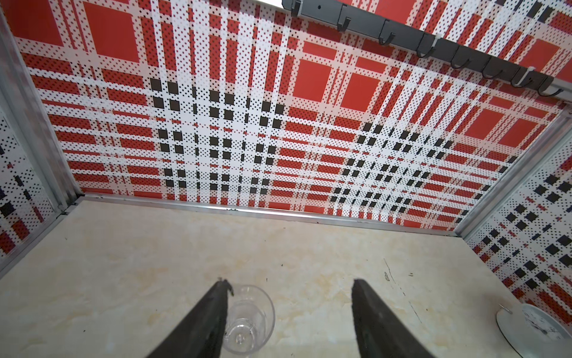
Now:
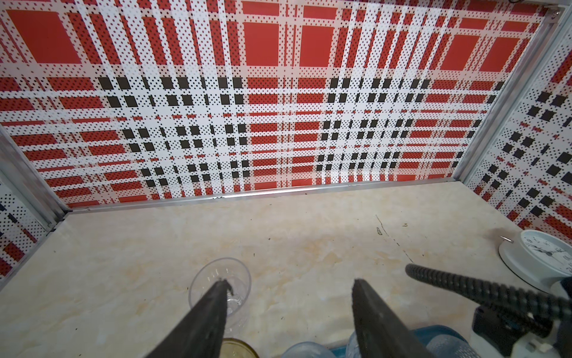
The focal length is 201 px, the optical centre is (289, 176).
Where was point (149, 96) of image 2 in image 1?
[194, 104]
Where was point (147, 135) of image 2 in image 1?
[181, 139]
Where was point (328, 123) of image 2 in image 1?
[352, 160]
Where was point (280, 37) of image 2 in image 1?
[330, 78]
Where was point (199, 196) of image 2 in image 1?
[213, 204]
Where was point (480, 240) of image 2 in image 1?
[479, 303]
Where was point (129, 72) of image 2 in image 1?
[181, 80]
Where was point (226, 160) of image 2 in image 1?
[248, 175]
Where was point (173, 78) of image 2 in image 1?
[221, 93]
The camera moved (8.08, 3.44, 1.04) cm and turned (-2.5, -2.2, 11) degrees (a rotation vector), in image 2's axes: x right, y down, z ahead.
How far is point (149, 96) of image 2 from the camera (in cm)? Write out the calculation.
Match in image 1: (194, 104)
Lens distortion: small
Without the rotation = (194, 104) rotated by (2.5, 2.2, -11) degrees = (189, 114)
Shift in x = 189 - 149 = 40 px
Pixels from centre = 189 - 289 = -100 px
Depth = (focal length * move right - pixels from centre * move ahead) / shift = (201 * 8.08 - (-100) * 1.04) / 40 = (1624.08 - (-104)) / 40 = 1728.08 / 40 = 43.2 cm
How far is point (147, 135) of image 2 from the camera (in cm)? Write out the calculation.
Match in image 1: (181, 139)
Lens distortion: small
Without the rotation = (181, 139) rotated by (2.5, 2.2, -11) degrees = (184, 151)
Shift in x = 184 - 147 = 37 px
Pixels from centre = 184 - 289 = -105 px
Depth = (focal length * move right - pixels from centre * move ahead) / shift = (201 * 8.08 - (-105) * 1.04) / 37 = (1624.08 - (-109.2)) / 37 = 1733.28 / 37 = 46.8 cm
